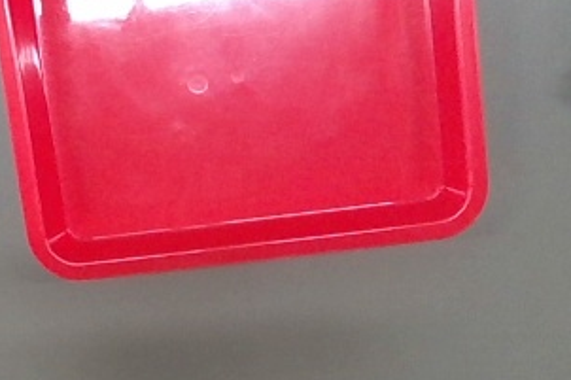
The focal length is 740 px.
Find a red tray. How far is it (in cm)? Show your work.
Pixel: (242, 69)
Edges: (6, 95), (476, 41)
Size in pixels = √((476 − 6)² + (95 − 41)²) = 473 px
Actual size ≈ 32.8 cm
Distance = focal length × actual size ÷ size in pixels = 740 × 32.8 ÷ 473 = 51.3 cm
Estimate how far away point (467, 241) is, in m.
0.549
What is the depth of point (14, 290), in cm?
56.7
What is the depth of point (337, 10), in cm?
52.6
